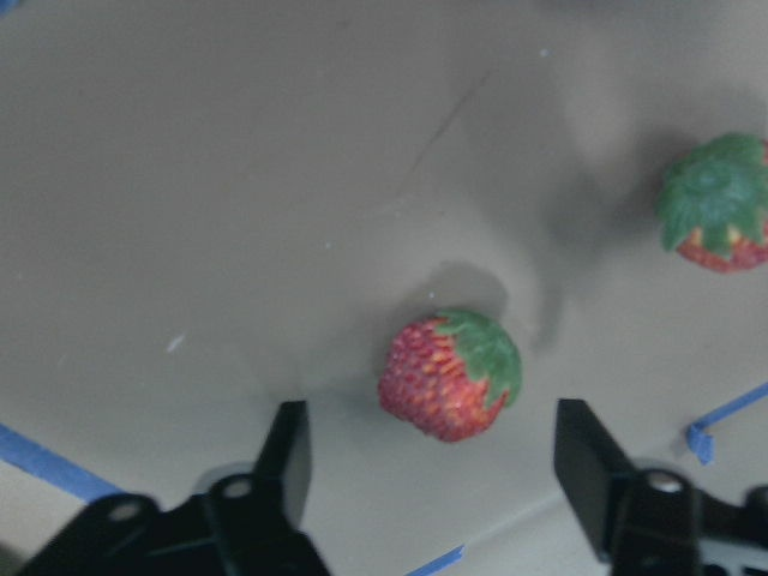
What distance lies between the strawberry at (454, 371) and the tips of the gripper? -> 0.036 meters
